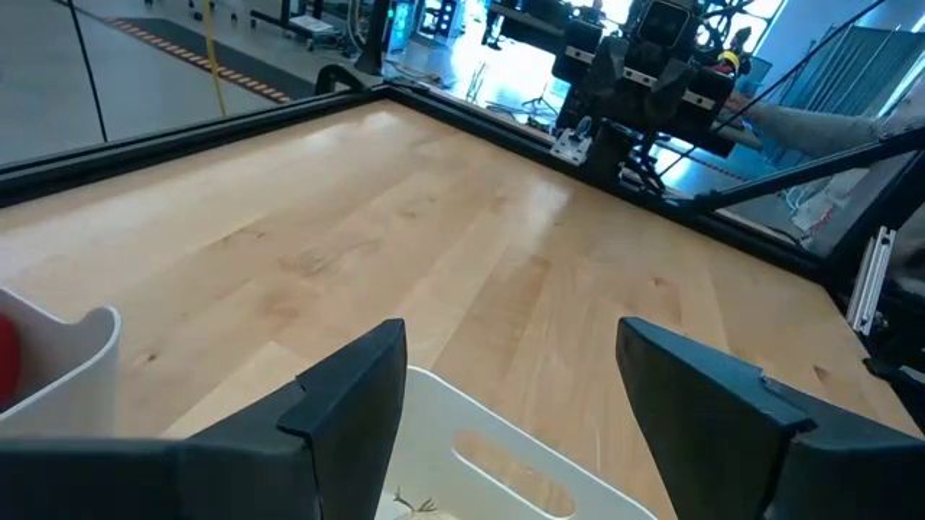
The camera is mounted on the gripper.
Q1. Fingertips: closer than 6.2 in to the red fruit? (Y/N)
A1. N.

